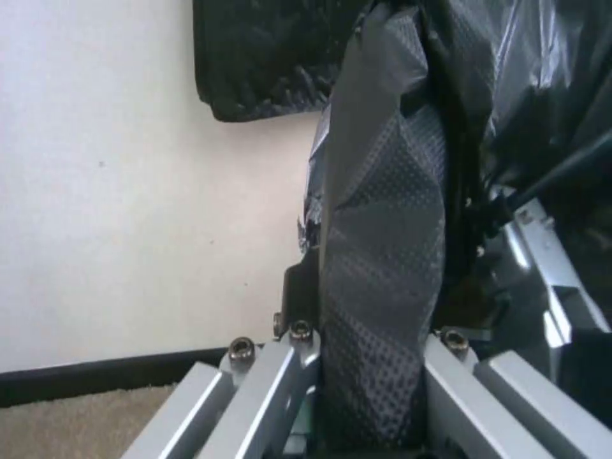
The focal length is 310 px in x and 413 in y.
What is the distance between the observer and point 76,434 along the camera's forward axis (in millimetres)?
489

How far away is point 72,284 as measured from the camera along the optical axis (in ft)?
1.495

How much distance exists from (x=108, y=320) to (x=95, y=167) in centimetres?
20.9

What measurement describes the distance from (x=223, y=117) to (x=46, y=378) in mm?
466

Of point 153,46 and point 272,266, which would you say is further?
point 272,266

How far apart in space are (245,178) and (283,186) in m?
0.059

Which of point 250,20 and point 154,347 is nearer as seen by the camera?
point 250,20

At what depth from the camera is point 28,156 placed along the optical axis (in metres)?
0.364

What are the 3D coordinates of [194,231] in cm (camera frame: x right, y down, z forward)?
(-16.9, -0.1, 46.9)

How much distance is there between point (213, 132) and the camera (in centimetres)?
41.0

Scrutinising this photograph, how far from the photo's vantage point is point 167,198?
1.424 feet

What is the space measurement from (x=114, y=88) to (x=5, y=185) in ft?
0.547

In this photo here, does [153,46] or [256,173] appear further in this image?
[256,173]

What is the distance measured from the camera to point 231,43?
315 mm

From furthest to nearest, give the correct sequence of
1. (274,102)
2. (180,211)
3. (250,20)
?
(180,211) > (274,102) > (250,20)

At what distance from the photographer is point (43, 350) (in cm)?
49.4

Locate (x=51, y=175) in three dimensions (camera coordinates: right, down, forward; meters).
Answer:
(-0.317, -0.053, 0.381)

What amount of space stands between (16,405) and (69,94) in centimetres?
42.4

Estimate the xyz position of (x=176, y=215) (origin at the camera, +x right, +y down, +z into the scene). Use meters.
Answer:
(-0.188, -0.019, 0.450)

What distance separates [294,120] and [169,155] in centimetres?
17.0

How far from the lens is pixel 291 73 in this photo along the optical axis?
1.198ft

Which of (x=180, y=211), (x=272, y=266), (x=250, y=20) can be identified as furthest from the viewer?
(x=272, y=266)

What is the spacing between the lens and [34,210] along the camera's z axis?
1.296 feet
